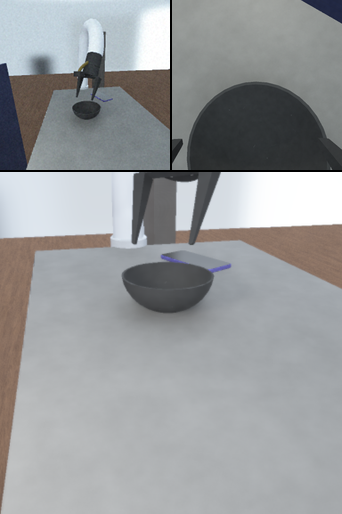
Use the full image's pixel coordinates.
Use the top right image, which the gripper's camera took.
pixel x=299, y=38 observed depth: 8in
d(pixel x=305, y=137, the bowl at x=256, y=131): 2in
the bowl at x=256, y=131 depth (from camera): 7in
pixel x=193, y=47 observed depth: 9in
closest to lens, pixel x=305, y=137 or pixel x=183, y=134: pixel x=305, y=137
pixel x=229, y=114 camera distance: 7in
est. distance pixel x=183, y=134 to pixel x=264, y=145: 4in
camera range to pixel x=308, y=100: 8in
